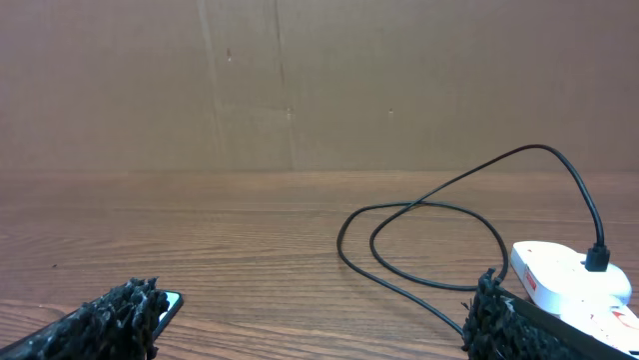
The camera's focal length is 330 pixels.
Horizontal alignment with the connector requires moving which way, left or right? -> Right.
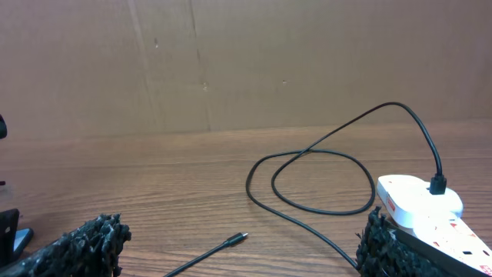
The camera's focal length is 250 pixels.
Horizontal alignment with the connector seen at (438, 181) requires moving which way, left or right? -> Right.
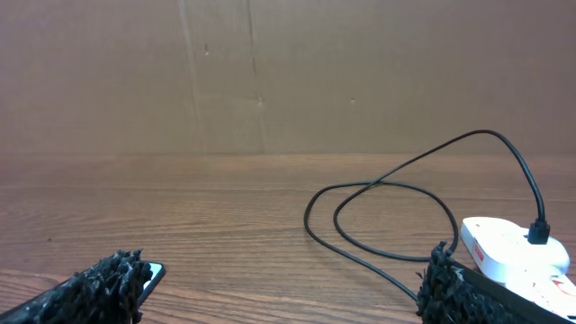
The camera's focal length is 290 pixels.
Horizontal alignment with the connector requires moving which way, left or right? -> Right.
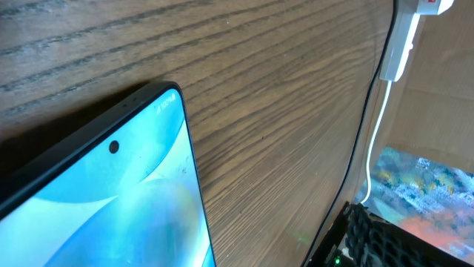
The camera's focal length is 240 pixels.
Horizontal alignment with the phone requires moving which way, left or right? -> Left.
